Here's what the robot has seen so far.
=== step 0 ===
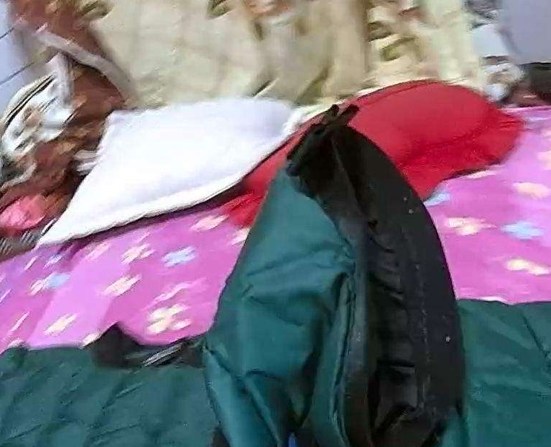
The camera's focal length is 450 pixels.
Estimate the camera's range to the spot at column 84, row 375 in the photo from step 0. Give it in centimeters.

31.3

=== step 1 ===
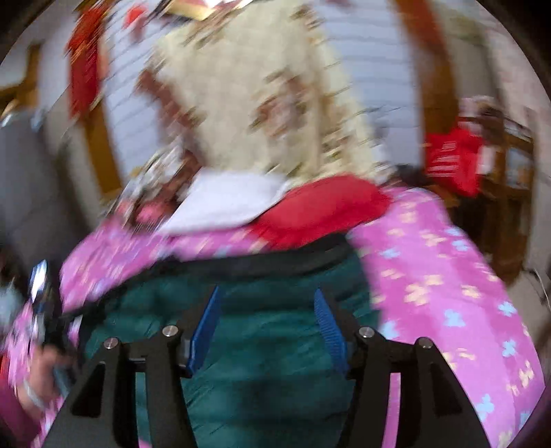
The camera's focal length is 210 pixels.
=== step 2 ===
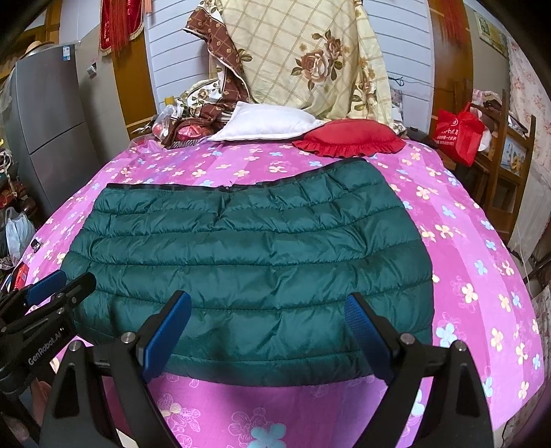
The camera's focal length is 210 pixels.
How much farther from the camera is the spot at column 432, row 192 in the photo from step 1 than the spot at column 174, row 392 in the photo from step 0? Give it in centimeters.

44.6

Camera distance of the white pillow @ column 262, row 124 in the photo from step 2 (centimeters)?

73.4

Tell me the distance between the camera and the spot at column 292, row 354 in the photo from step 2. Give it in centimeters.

15.2

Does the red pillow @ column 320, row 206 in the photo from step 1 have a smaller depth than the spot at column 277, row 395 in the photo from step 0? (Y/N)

N

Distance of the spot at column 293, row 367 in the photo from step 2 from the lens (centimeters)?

15.3

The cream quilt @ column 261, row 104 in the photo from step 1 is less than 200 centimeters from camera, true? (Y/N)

Y

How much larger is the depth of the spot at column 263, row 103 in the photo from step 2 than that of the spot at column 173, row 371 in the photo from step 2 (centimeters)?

81.1

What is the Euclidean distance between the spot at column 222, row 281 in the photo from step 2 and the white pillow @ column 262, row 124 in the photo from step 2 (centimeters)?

72.3

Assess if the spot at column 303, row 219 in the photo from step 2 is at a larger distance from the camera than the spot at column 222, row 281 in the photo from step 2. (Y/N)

Y

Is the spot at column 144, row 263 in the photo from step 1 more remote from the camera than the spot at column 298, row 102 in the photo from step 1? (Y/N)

N

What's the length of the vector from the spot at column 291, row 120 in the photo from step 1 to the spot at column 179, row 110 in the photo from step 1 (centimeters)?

50.3

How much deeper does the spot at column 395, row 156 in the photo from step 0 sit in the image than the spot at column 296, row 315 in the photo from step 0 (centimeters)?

42.0

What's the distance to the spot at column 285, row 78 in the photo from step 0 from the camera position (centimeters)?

90.4

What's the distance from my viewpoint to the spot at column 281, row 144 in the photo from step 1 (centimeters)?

84.1

